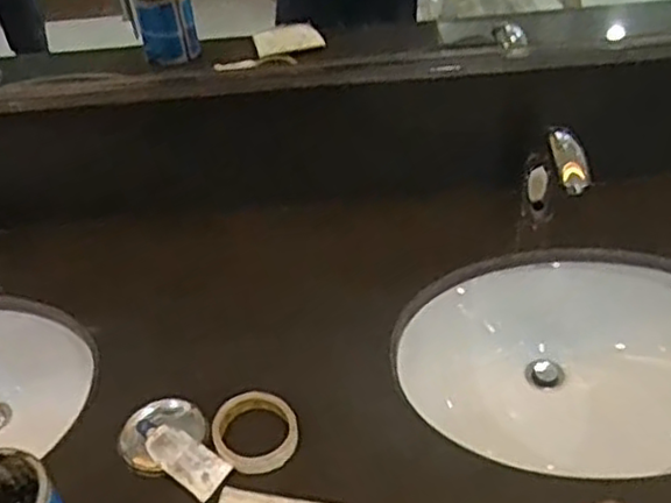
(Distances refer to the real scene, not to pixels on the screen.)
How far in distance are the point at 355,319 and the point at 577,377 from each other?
325 millimetres

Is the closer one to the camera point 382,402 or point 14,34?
point 382,402

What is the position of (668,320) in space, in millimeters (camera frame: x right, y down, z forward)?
(443, 92, 1033)

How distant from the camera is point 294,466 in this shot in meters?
0.797

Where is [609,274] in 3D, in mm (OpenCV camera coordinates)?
(371, 31, 1049)

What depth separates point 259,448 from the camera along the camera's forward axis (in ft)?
2.646

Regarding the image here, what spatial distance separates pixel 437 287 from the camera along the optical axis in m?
0.981

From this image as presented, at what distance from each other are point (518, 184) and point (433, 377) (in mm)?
299

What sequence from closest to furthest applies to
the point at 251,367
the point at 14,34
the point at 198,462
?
the point at 198,462
the point at 251,367
the point at 14,34

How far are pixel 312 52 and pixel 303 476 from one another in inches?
39.39

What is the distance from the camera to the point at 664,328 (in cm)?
103.3

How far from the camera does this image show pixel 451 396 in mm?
994

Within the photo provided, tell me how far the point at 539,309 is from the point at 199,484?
0.548 m

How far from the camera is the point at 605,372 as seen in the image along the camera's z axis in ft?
3.501

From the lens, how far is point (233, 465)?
79.4cm

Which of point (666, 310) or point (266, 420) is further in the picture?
point (666, 310)

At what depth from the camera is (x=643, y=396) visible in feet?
3.314

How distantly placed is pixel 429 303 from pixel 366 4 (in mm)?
1242

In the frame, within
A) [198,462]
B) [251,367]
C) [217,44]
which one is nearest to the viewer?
[198,462]

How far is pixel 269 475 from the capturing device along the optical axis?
78.9cm

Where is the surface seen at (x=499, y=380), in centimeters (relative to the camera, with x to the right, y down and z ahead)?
(22.3, 17.5, 105.4)

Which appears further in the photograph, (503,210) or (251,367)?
(503,210)

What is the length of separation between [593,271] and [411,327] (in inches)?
10.90
